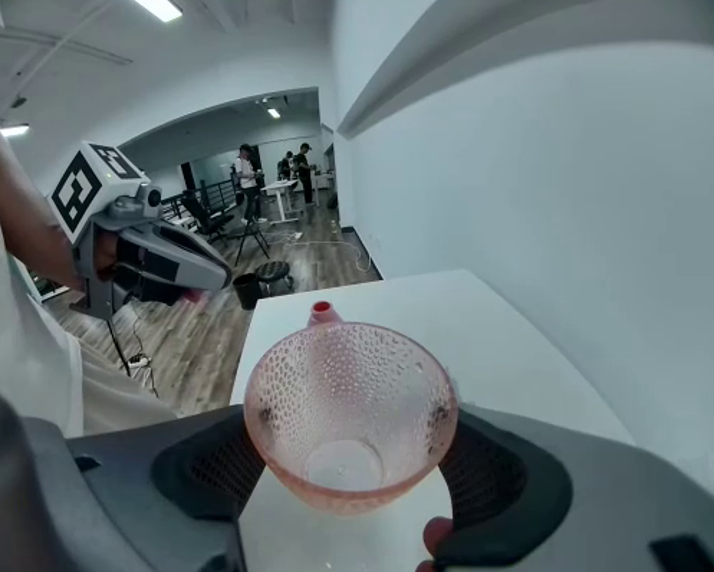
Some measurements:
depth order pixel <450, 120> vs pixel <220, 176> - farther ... pixel <220, 176>
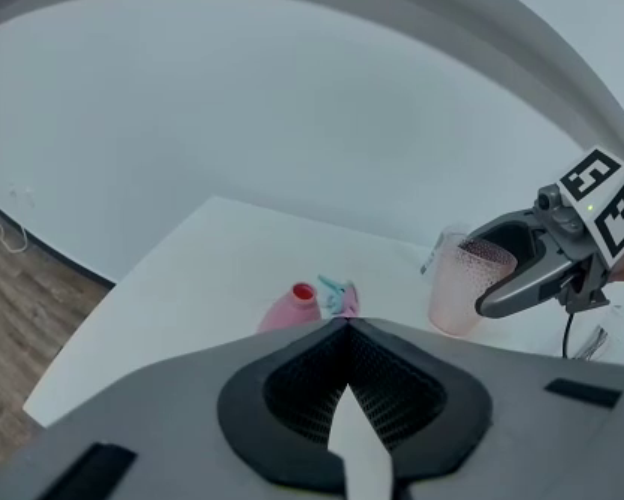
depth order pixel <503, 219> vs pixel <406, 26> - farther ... pixel <406, 26>
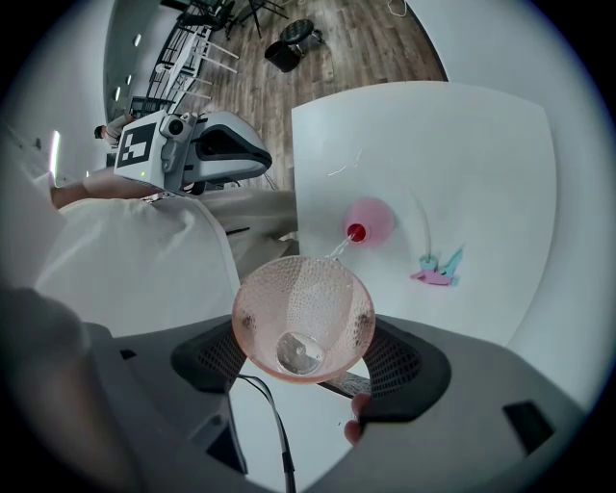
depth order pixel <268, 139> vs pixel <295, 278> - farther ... pixel <268, 139>
